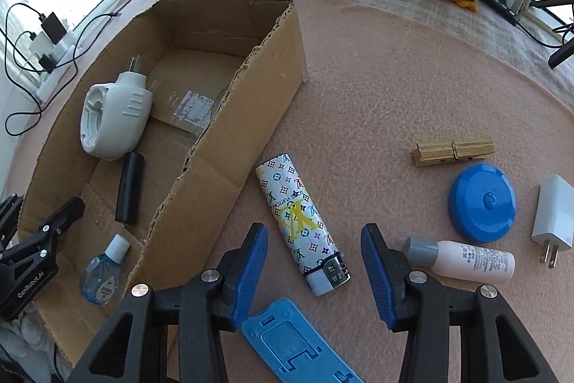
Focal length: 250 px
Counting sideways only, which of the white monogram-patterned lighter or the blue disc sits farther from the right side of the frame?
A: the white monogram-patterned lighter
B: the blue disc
A: the white monogram-patterned lighter
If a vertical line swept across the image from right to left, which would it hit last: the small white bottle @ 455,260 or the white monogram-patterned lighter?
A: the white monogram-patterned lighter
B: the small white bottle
A: the white monogram-patterned lighter
